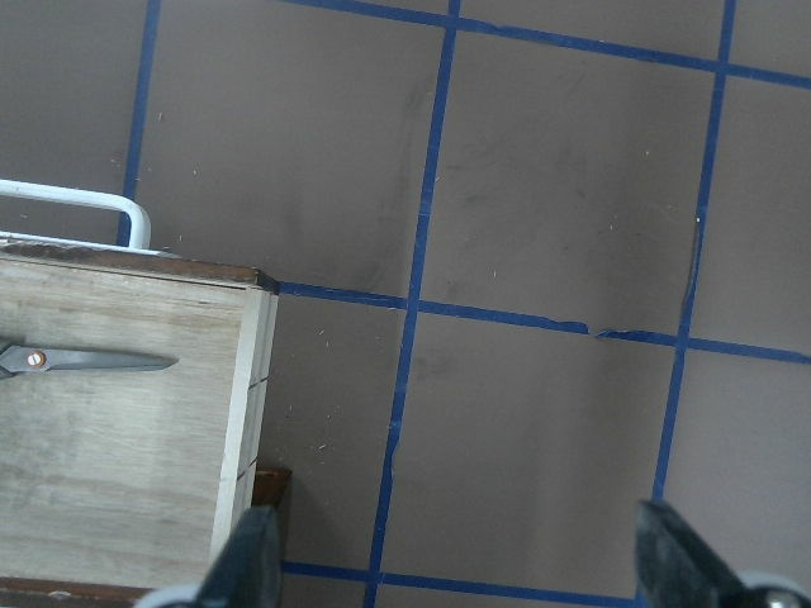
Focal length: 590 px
- Give the distance from the end effector fingertips to the handle at (9, 189). Measure in centimeters. No need to be exact.
= 33
- Give the distance from the end effector fingertips to the scissors at (18, 360). Measure in centimeters. No need to be exact.
= 32
